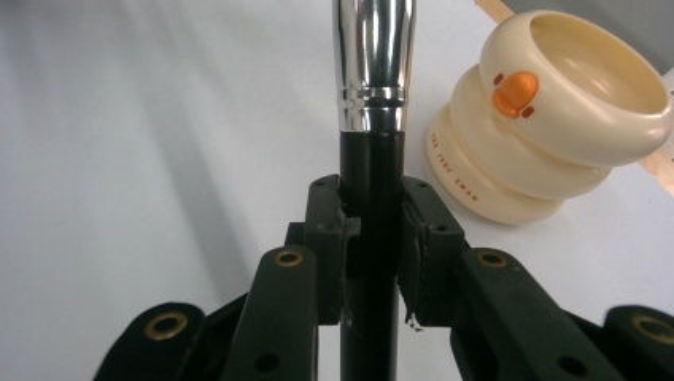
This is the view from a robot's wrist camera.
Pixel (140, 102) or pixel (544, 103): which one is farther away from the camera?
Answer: Pixel (140, 102)
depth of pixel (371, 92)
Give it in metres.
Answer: 0.074 m
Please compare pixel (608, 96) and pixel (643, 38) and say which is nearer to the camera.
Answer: Pixel (608, 96)
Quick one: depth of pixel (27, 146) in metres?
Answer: 0.180 m
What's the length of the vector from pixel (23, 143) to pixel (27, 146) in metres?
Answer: 0.003 m
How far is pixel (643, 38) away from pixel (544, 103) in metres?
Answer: 1.830 m
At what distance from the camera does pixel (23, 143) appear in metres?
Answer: 0.180 m
